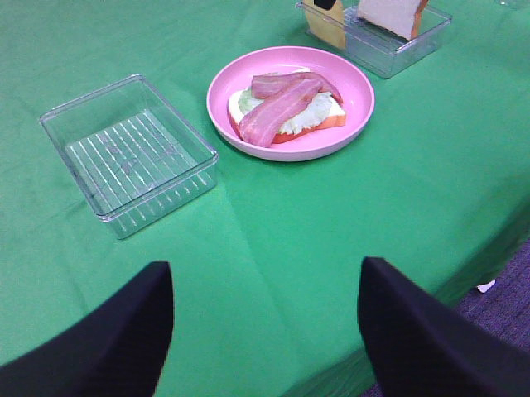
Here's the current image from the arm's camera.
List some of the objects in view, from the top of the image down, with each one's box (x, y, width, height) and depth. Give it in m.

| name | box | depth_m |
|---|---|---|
| clear plastic tray | [296, 0, 155, 78] | 0.563 |
| pink plate | [207, 46, 168, 115] | 0.538 |
| bacon slice | [251, 72, 92, 31] | 0.527 |
| clear plastic tray | [40, 75, 178, 163] | 0.496 |
| bacon slice | [238, 79, 84, 68] | 0.481 |
| bread slice | [228, 90, 118, 54] | 0.502 |

